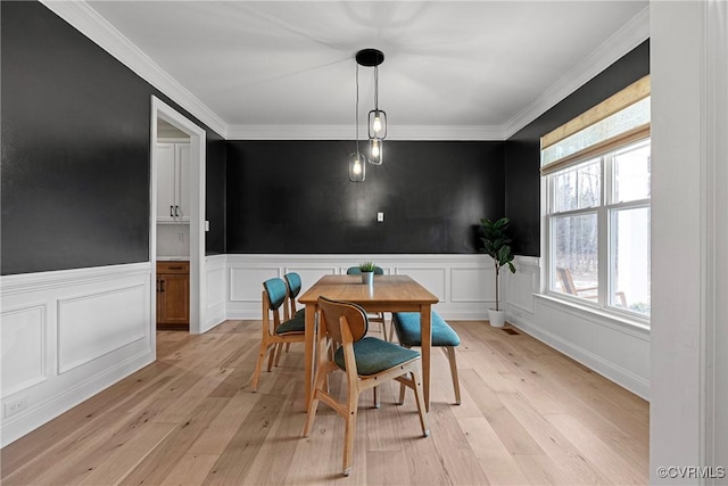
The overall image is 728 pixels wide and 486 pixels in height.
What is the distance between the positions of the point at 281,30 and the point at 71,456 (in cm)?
290

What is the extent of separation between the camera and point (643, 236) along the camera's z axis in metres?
2.67

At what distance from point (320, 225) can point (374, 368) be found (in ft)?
11.0

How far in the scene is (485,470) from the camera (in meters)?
1.76

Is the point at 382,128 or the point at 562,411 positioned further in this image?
the point at 382,128

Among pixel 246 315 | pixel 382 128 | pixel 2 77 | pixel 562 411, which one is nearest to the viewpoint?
pixel 2 77

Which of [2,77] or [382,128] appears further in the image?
[382,128]

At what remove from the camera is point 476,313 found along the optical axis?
510cm

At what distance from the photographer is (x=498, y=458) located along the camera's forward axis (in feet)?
6.09

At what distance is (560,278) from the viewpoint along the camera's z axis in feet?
12.7

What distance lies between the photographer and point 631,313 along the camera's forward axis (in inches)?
109

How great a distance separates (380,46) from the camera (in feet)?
9.59

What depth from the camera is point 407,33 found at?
2.75 meters

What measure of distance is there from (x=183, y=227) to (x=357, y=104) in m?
2.81

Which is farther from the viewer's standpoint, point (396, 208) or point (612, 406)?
point (396, 208)

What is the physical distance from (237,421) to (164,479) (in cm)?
56

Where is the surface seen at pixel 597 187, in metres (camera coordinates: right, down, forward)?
(2.02, -0.48, 3.22)

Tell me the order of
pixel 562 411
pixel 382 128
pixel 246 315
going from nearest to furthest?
pixel 562 411 → pixel 382 128 → pixel 246 315

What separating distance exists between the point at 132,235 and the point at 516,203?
13.8 feet

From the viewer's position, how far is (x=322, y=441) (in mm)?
2020

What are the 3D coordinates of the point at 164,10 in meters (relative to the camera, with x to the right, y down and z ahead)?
(-1.34, -1.56, 2.49)

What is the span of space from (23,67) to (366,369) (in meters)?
2.52

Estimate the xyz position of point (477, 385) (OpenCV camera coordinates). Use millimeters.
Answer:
(853, 1071, 2799)
